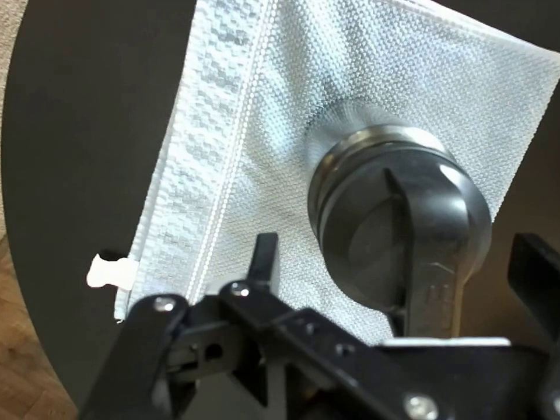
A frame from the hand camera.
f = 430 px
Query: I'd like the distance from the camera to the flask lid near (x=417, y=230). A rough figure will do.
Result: 14 cm
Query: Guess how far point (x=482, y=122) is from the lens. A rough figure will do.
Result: 39 cm
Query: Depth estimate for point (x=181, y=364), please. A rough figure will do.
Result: 11 cm
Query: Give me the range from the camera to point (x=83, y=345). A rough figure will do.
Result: 50 cm
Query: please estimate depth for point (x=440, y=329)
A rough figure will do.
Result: 15 cm
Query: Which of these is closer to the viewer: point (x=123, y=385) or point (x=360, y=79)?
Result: point (x=123, y=385)
